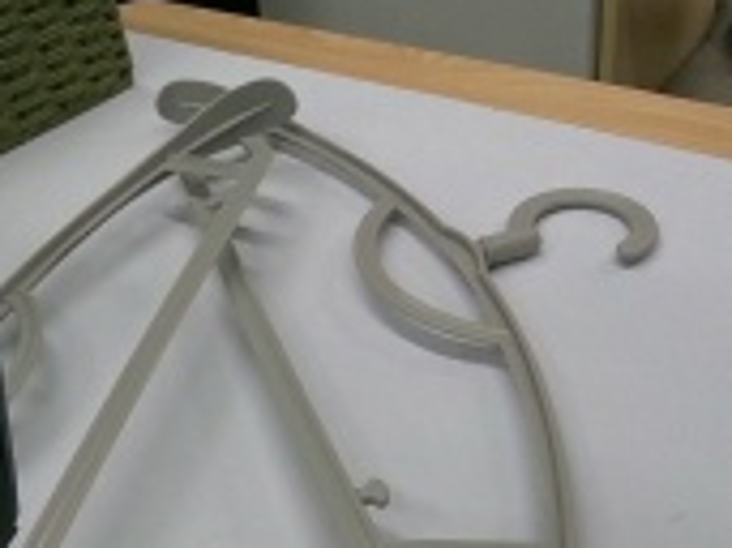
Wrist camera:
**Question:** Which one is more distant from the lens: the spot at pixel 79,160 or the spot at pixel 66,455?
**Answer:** spot at pixel 79,160

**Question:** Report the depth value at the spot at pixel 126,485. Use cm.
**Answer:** 31.8

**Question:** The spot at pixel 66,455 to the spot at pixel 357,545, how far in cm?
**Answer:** 12.0

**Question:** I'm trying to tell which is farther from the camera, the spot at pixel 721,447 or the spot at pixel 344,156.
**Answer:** spot at pixel 344,156

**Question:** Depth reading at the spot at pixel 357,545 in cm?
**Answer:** 27.5

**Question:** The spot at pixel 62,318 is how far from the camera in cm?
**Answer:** 39.8

